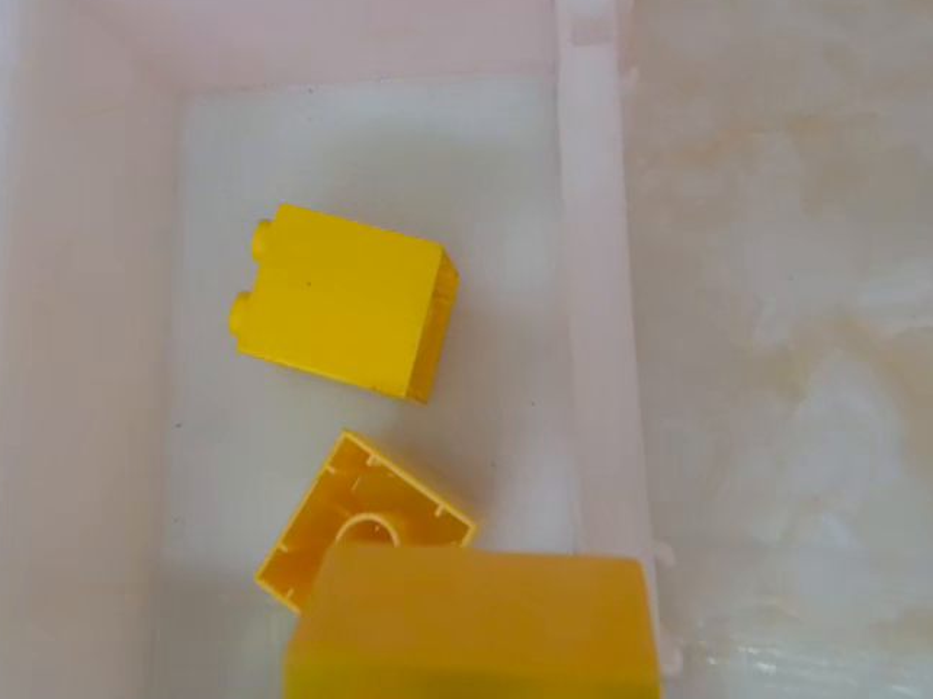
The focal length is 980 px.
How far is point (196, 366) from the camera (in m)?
0.244
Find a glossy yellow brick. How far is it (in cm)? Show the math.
Position in the image: (339, 314)
Opposite edges: (257, 278), (445, 327)
Span in the image = sqrt((445 - 257)**2 + (327 - 278)**2) = 194 px
Real span ~ 4.2 cm
Distance from the camera = focal length * real span / span in the image = 980 * 4.2 / 194 = 21.2 cm
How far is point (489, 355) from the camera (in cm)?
23.6
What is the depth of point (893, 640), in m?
0.213
